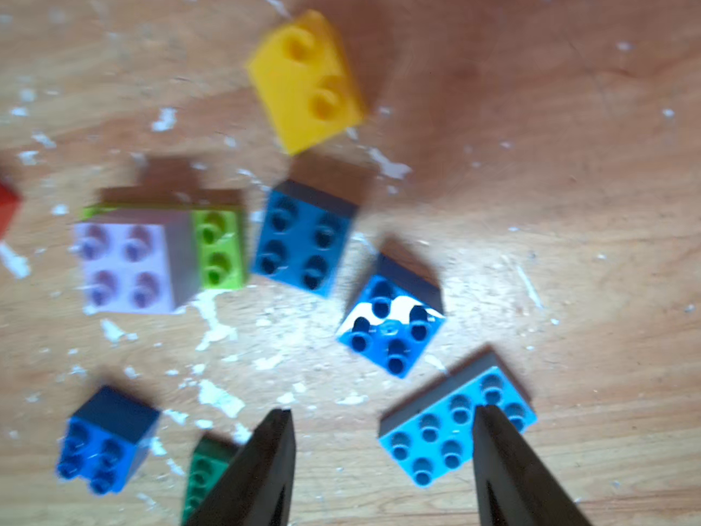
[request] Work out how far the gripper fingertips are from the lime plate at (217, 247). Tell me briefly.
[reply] Close to 9.3 cm.
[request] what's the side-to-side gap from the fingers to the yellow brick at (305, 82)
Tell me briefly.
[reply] Roughly 2.4 cm left for the yellow brick at (305, 82).
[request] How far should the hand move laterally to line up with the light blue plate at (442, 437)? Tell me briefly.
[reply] That's 2.5 cm right.
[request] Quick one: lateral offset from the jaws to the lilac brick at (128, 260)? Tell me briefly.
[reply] For the lilac brick at (128, 260): 8.9 cm left.
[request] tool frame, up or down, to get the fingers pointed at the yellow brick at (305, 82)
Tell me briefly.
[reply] Move the gripper up.
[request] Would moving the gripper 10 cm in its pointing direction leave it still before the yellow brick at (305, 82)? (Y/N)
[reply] N
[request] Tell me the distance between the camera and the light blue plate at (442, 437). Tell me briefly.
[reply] Looks like 16.1 cm.
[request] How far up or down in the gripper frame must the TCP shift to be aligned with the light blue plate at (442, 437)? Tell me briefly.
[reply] 6.5 cm down in the wrist view.
